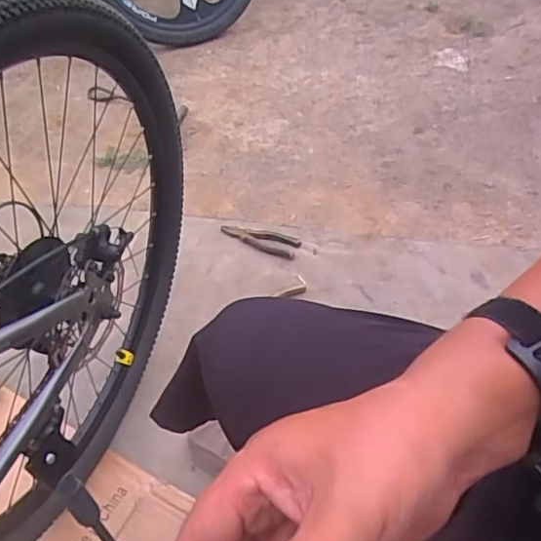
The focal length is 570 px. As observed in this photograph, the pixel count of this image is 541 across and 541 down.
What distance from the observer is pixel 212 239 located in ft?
3.652

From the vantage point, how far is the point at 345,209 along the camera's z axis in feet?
3.835

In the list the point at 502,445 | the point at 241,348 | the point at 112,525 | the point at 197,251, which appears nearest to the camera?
the point at 502,445

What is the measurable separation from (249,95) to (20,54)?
0.986m

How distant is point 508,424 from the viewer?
263 millimetres

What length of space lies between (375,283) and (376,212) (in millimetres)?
183

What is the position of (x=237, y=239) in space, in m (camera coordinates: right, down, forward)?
(-0.065, -0.061, 1.111)

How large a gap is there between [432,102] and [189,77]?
2.051 ft

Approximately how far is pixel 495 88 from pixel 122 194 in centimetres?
94.5

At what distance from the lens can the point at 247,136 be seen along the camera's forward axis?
4.325ft

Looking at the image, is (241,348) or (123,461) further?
(123,461)

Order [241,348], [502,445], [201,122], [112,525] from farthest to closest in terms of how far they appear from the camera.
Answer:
[201,122], [112,525], [241,348], [502,445]

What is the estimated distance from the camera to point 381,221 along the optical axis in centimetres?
113.9

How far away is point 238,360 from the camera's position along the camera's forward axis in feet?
1.416

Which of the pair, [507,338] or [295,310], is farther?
[295,310]

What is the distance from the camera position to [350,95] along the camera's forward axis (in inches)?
54.92

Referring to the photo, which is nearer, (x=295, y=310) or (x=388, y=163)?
(x=295, y=310)

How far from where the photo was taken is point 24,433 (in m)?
0.566

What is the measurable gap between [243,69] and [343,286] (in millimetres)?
747

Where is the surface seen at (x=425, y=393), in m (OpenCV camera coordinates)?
(0.067, 0.053, 0.250)

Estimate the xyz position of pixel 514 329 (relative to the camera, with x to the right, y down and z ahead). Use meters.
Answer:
(0.115, 0.028, 0.273)

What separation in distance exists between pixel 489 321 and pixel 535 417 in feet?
0.155

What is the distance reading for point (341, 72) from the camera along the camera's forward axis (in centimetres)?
147.4
